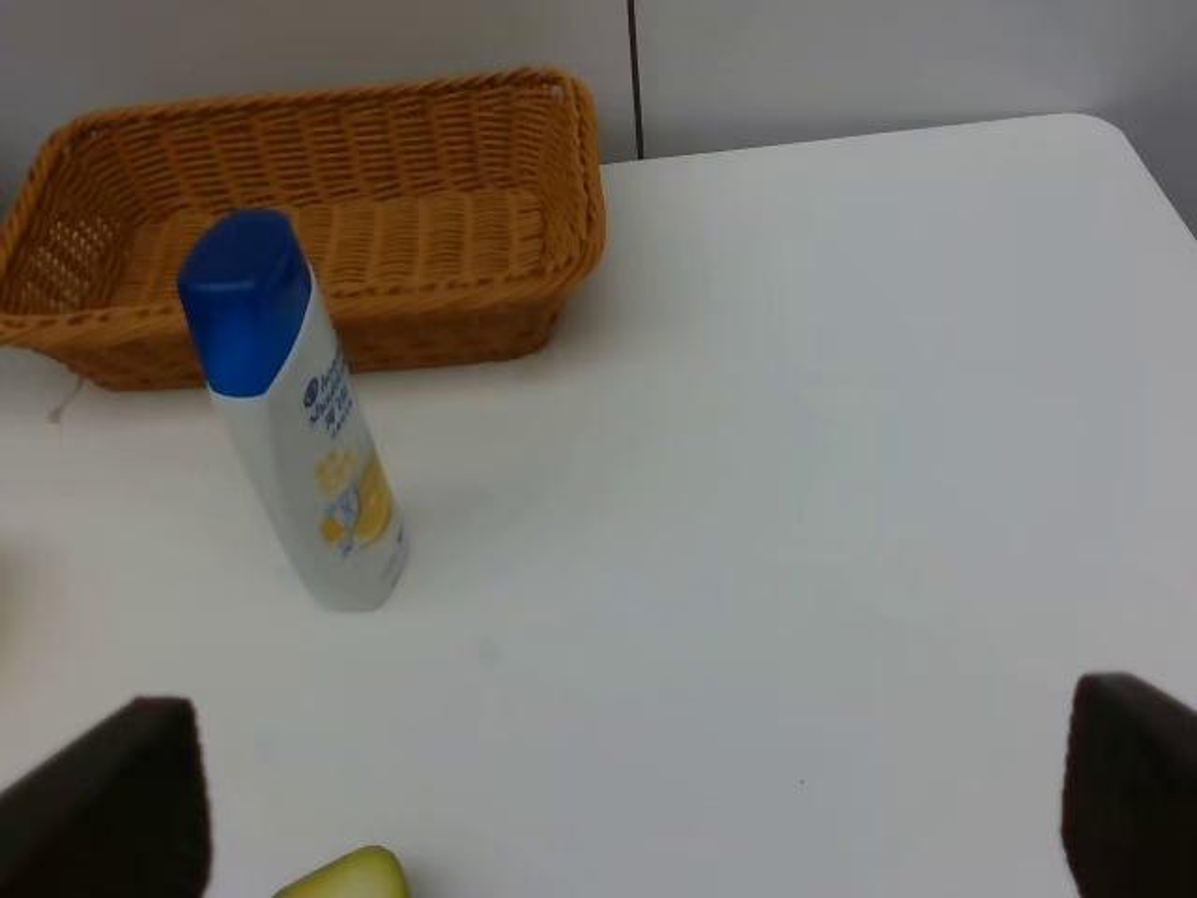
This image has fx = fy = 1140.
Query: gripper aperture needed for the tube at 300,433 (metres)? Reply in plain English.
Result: For the tube at 300,433, the width is 0.048 m.
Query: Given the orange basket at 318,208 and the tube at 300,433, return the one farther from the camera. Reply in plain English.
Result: In this photo, of the orange basket at 318,208 and the tube at 300,433, the more distant one is the orange basket.
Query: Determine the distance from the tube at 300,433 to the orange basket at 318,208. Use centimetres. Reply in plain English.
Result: Straight-line distance, the tube at 300,433 to the orange basket at 318,208: 33.3 cm.
